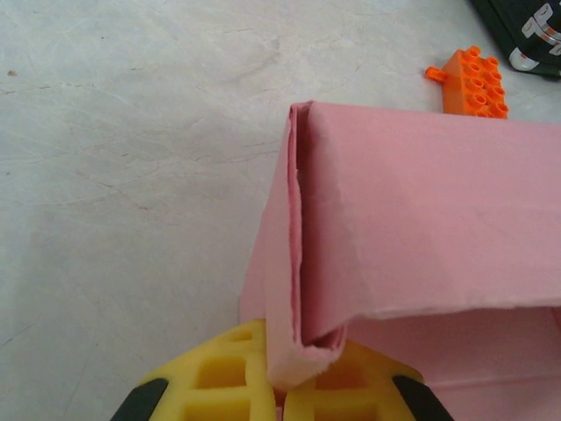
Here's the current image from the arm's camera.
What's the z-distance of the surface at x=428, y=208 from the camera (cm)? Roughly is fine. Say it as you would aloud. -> Seven centimetres
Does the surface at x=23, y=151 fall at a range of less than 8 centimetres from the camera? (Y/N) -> N
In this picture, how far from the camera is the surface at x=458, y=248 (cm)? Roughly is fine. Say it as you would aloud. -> Six centimetres
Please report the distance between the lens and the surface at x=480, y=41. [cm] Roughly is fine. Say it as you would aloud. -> Thirty centimetres
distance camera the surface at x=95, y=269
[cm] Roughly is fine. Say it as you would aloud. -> Thirteen centimetres
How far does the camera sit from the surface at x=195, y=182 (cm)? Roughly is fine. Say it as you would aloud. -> Sixteen centimetres
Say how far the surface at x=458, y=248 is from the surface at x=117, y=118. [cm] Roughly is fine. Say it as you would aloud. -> Sixteen centimetres
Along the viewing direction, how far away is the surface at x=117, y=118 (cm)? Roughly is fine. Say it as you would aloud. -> Seventeen centimetres
